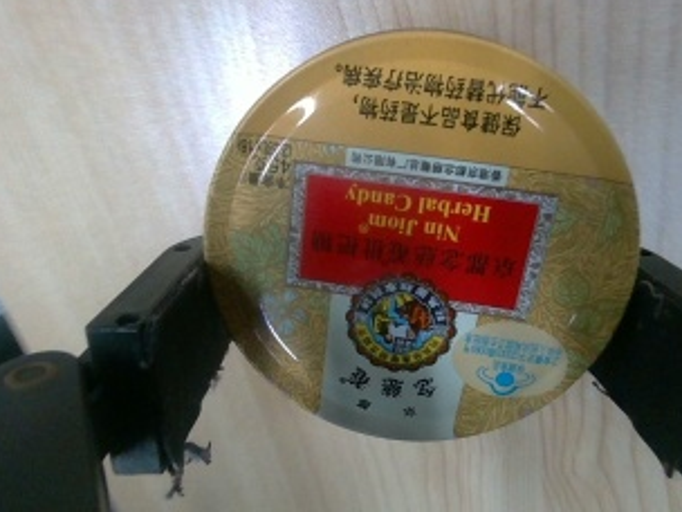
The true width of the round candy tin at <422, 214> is 2.7 in.
